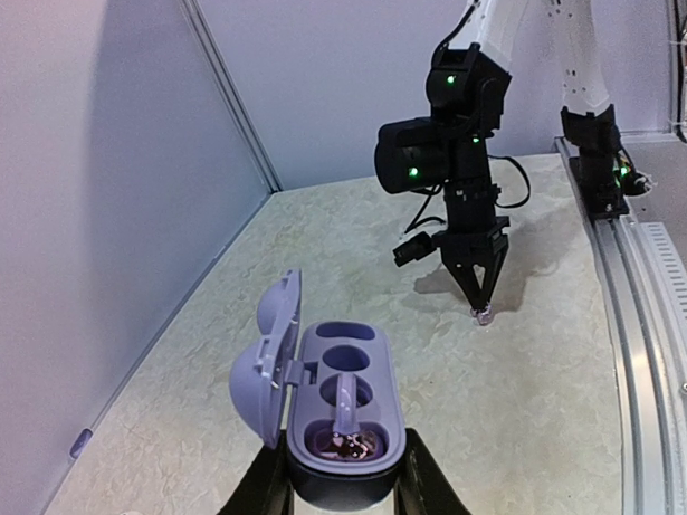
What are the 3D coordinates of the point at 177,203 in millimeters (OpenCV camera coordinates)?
(-351, -112, 745)

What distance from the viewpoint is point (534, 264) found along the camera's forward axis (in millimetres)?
472

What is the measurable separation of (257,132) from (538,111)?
2.290 feet

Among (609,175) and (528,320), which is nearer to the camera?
(528,320)

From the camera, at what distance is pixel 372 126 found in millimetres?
848

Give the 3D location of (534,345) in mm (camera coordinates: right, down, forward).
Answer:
(212, 99, 380)

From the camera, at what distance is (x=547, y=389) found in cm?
33.2

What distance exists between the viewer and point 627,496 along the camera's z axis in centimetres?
21.6

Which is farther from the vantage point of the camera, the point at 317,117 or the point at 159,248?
the point at 317,117

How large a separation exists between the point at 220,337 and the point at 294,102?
0.587 metres

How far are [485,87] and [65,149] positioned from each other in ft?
2.104

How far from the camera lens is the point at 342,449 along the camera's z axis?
0.075m

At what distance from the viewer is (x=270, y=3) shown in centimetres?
71.5

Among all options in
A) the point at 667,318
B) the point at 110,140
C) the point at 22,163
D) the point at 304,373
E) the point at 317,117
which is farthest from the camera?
the point at 317,117

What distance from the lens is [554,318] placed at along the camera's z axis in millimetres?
394

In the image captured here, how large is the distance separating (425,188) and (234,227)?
0.631 m

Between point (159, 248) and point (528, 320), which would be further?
point (159, 248)

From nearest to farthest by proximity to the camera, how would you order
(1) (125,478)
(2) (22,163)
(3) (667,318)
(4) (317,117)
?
(3) (667,318) → (1) (125,478) → (2) (22,163) → (4) (317,117)

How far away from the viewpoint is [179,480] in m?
0.384

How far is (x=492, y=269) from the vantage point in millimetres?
395

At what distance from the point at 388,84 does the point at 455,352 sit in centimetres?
60.2

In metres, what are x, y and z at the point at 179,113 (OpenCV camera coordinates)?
(-0.365, -0.318, 0.749)

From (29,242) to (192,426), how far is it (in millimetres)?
382
